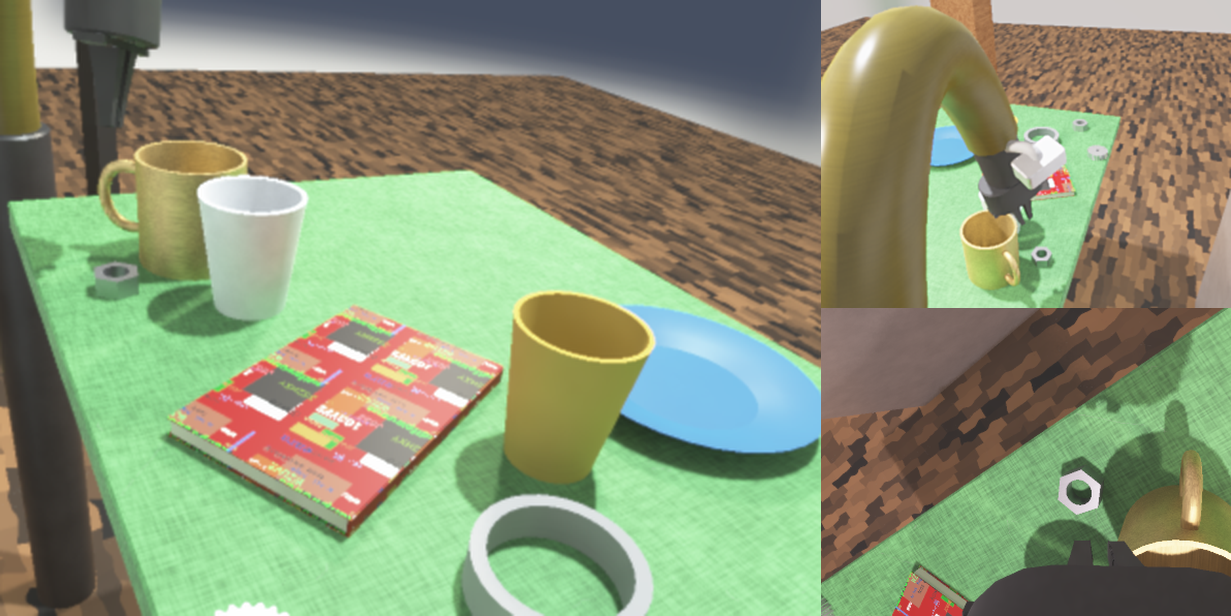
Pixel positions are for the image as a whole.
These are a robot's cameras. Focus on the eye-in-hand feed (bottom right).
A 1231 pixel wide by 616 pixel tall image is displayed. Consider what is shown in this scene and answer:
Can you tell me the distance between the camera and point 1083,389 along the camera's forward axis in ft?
3.371

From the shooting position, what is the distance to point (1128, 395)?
261mm

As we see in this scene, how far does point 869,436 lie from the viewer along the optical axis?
137.6cm

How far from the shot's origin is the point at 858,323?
0.636 m

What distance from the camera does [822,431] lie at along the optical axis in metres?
1.461

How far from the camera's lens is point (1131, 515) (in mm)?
254

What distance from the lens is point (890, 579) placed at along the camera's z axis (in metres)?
0.400

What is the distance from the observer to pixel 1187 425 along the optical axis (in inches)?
9.82

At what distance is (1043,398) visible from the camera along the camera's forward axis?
1.082 metres
